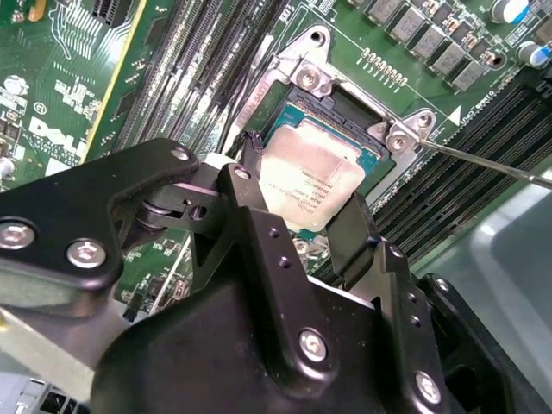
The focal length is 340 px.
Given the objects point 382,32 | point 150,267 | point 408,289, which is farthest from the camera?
point 150,267

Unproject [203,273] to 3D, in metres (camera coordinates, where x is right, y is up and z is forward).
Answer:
(-0.021, -0.021, 0.102)

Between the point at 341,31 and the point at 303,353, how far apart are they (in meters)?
0.114

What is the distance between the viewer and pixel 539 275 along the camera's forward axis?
13.9cm

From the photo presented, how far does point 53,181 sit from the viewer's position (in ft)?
0.244

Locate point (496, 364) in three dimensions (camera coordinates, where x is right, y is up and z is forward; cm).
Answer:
(5.9, -4.3, 9.0)

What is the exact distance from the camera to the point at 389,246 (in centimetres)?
12.6

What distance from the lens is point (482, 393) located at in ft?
0.289

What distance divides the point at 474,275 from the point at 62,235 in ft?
0.562

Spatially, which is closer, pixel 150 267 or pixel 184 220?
pixel 184 220

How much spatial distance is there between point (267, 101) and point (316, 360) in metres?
0.107

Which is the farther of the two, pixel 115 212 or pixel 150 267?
pixel 150 267

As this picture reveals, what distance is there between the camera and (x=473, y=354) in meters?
0.096

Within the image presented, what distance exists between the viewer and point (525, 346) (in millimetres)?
130

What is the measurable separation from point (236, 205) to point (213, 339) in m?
0.043

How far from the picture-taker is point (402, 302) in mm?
92

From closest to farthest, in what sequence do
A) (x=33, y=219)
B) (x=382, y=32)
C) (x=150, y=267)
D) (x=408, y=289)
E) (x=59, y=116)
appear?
(x=33, y=219) < (x=408, y=289) < (x=382, y=32) < (x=59, y=116) < (x=150, y=267)

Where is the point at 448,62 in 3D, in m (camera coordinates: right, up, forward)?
(0.064, 0.052, 0.125)

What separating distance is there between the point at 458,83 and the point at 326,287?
9.5 cm

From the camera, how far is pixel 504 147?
0.480 feet

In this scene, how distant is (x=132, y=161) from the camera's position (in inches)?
3.71

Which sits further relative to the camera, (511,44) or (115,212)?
(511,44)

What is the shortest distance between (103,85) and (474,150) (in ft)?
0.530
